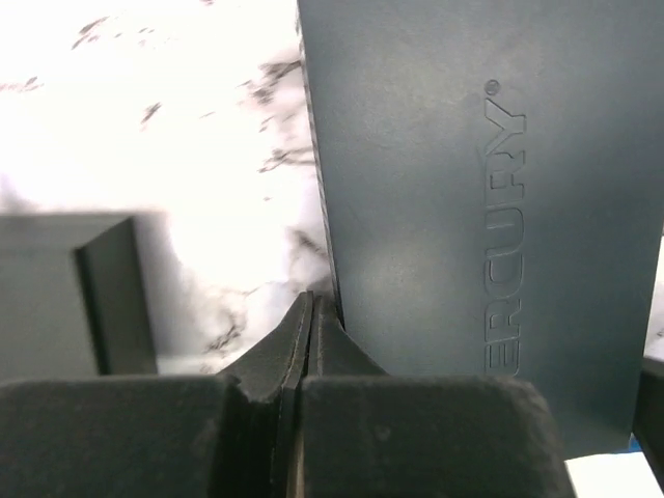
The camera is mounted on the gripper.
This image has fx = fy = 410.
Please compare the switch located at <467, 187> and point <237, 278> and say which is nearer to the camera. the switch located at <467, 187>
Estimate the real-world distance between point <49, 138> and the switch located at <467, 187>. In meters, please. 0.126 meters
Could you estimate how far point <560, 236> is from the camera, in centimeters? 11.6 centimeters
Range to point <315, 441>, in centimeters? 3.0 centimeters
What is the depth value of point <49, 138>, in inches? 4.9 inches
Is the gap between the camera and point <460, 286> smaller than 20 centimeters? yes
